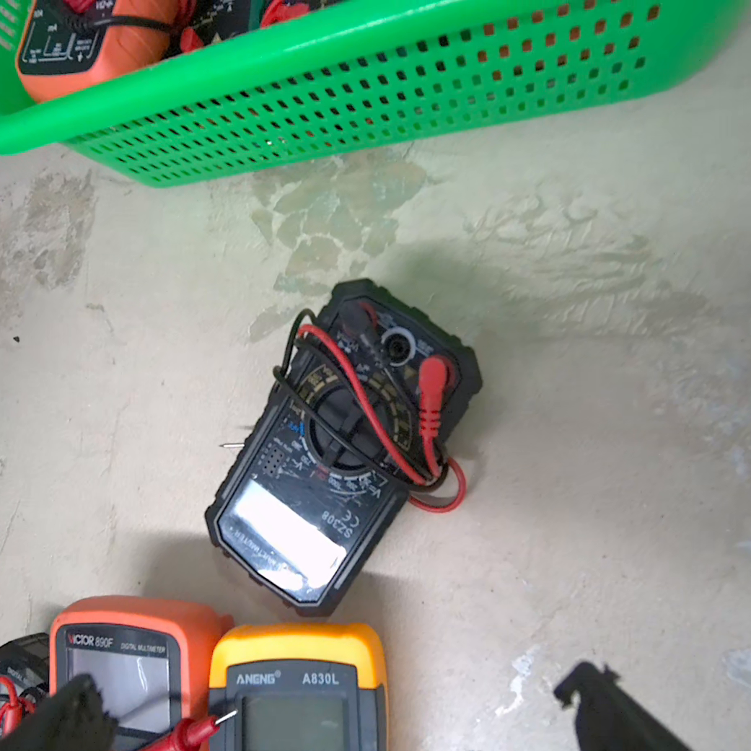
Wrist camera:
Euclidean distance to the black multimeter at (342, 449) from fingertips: 10 centimeters
